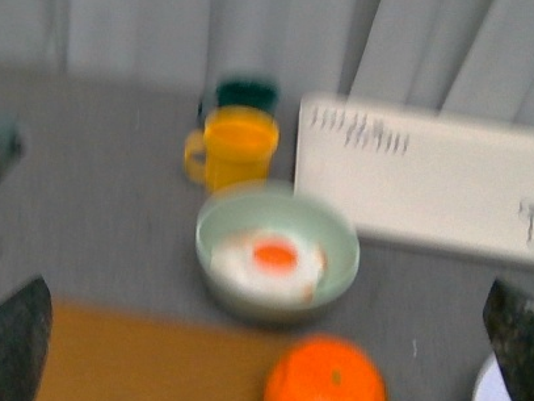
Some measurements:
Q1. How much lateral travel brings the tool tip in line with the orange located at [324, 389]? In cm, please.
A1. Right: 5.6 cm.

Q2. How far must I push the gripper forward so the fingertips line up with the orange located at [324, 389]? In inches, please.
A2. 5.2 in.

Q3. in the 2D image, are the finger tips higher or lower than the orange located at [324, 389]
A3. Higher.

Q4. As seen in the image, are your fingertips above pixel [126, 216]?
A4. No.

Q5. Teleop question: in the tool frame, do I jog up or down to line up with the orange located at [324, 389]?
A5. Down.

